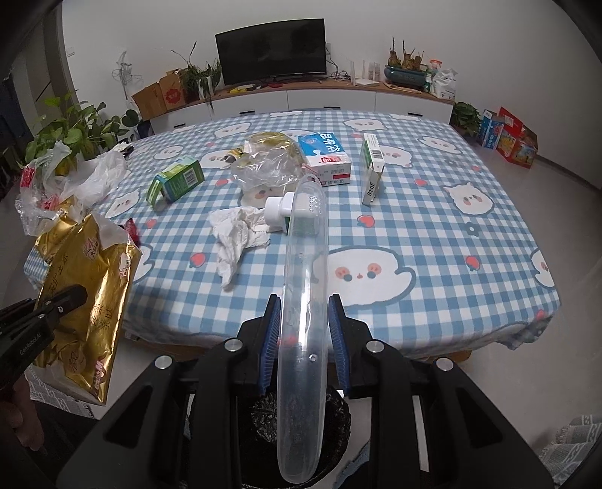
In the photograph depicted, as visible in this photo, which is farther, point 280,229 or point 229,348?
point 280,229

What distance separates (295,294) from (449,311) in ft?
0.64

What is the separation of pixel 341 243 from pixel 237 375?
9.03 inches

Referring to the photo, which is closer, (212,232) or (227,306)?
(227,306)

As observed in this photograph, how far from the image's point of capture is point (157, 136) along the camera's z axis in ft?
2.01

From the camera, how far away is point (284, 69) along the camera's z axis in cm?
123.1

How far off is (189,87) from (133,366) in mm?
1678

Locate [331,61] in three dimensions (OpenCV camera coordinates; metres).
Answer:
(0.165, -1.262, 1.218)

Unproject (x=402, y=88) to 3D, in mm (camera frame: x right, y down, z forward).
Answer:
(635, -1047, 1193)

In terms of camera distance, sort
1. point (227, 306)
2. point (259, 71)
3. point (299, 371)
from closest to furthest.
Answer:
point (299, 371) → point (227, 306) → point (259, 71)

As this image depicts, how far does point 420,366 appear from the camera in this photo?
0.221ft

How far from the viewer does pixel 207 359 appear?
0.214 feet

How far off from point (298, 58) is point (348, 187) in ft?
4.61

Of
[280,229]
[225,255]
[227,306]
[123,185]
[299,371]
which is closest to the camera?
[299,371]

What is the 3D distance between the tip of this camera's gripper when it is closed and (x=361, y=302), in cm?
11.7

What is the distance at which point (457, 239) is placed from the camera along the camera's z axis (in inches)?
10.73

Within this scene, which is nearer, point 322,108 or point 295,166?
point 295,166

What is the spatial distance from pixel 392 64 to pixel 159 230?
5.404 ft

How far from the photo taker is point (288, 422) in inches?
3.19

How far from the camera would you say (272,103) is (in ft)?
4.30

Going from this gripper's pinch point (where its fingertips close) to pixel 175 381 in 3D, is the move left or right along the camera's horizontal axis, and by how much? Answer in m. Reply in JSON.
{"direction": "left", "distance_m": 0.044}

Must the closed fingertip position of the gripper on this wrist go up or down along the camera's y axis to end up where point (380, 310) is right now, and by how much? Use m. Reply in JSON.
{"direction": "down", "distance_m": 0.030}

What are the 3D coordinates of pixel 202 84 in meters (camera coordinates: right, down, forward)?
(-0.714, -1.103, 1.188)

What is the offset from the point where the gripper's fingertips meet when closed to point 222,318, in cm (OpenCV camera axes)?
(-9.0, 4.1, 9.7)

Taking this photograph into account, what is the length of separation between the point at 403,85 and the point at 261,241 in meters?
1.59

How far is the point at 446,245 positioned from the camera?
10.57 inches

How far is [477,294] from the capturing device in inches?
8.64
